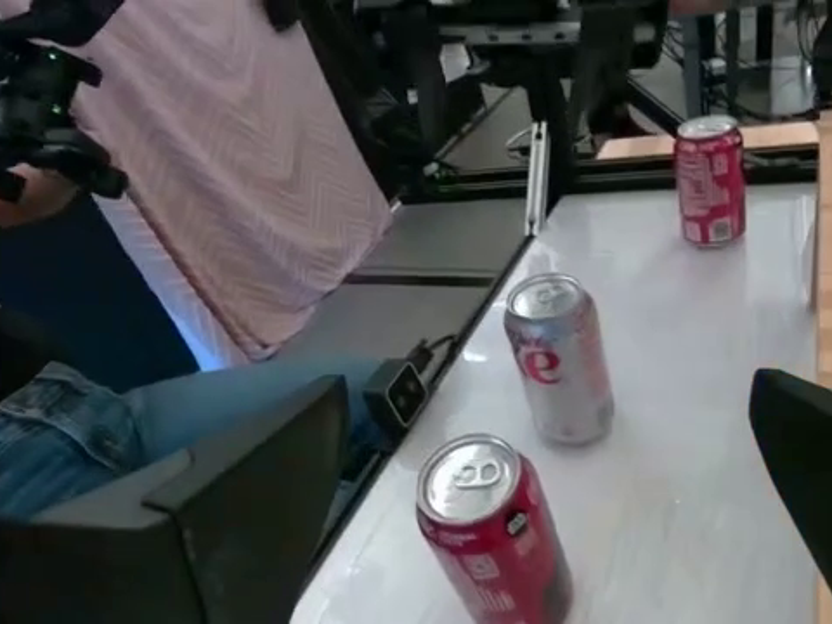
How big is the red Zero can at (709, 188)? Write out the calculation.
Actual size: about 12.7 cm
Opposite edges: (706, 116), (713, 244)
Size in the image = sqrt((713 - 706)^2 + (244 - 116)^2) = 128 px
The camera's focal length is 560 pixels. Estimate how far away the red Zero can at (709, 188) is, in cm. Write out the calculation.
Distance = focal length * actual size / size in the image = 560 * 12.7 / 128 = 55.6 cm
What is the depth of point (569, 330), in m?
0.377
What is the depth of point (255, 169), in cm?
216.0
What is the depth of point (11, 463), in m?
0.573
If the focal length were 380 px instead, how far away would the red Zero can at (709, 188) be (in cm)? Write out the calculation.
Distance = focal length * actual size / size in the image = 380 * 12.7 / 128 = 37.7 cm
